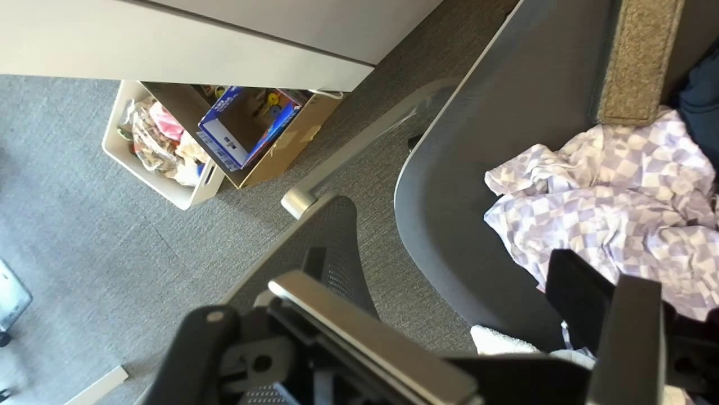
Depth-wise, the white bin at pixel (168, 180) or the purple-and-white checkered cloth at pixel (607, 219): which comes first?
The purple-and-white checkered cloth.

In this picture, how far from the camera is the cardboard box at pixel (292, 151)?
1.26m.

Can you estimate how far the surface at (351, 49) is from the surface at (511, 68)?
0.56m.

